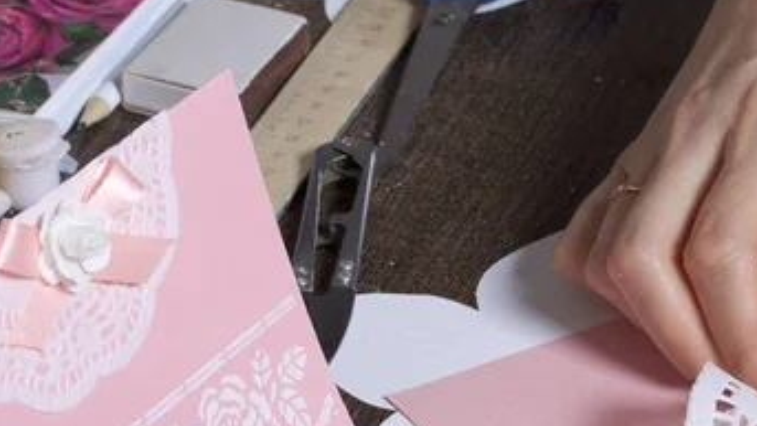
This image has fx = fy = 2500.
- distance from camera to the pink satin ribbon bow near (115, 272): 23.6 inches
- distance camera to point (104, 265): 23.4 inches
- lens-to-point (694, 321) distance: 27.4 inches
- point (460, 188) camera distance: 30.3 inches
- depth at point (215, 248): 24.7 inches
